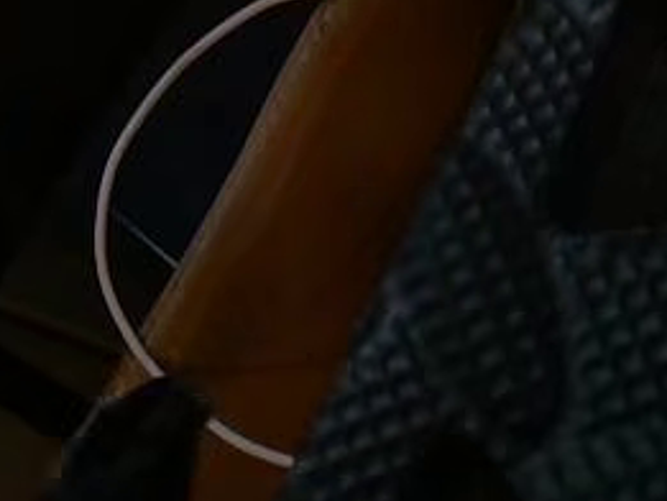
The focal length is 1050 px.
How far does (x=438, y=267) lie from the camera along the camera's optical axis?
9.0 centimetres

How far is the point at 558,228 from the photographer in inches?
3.54

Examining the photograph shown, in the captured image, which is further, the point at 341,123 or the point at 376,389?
the point at 341,123

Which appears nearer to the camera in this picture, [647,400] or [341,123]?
[647,400]

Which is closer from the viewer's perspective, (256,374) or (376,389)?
(376,389)

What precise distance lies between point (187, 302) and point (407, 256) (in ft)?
0.760

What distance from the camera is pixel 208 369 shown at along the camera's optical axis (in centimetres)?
33.1

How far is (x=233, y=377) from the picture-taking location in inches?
13.36

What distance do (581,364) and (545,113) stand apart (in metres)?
0.024

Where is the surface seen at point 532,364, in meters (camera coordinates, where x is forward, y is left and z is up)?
(0.085, -0.016, -0.009)

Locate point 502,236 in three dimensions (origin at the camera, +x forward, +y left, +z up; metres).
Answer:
(0.090, -0.014, 0.001)

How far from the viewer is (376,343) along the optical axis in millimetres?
90

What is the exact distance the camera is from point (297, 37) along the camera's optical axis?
1.082 ft

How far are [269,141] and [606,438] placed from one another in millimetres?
247

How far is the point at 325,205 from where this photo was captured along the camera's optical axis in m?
0.345

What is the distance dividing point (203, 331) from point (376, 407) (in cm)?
24.1

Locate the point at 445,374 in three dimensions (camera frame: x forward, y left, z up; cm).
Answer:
(8.6, -0.9, -1.0)

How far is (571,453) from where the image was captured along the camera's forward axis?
83 millimetres

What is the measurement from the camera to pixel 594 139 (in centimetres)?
9.6
